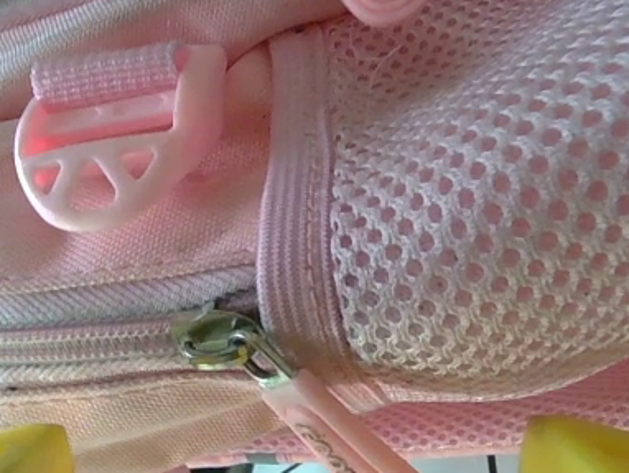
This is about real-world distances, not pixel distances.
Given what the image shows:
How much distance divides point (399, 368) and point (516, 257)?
24 mm

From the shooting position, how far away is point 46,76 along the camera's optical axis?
104 mm

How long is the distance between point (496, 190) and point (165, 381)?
6.0 centimetres

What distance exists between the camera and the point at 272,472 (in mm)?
421

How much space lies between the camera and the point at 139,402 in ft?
0.359

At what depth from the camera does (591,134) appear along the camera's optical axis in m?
0.088

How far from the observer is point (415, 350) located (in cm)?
9.6

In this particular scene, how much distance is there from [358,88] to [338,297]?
0.037m

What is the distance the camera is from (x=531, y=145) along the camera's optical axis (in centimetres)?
9.0

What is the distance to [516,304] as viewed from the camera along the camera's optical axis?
0.093 m

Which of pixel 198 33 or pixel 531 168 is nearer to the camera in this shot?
pixel 531 168

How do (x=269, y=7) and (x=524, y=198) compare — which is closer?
(x=524, y=198)

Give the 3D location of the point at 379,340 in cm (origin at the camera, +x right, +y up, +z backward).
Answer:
(0.9, -1.5, -9.7)

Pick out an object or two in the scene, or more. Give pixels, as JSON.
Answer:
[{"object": "mesh pocket", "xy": [542, 140]}]

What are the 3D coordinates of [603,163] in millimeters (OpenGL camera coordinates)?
(38, 10, -88)

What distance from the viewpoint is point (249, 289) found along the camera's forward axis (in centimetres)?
10.3

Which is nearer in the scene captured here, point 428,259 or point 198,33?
point 428,259

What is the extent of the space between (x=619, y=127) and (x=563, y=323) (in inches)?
1.11
